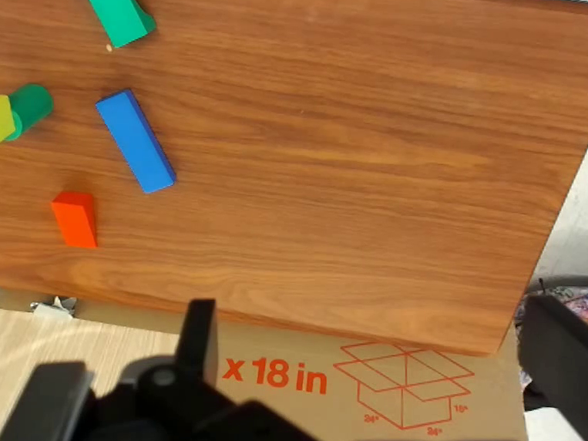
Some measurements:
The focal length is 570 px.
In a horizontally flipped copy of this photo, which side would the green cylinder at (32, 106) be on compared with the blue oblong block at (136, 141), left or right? Right
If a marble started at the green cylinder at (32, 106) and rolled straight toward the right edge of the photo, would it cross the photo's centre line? Yes
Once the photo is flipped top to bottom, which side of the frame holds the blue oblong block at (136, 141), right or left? Left
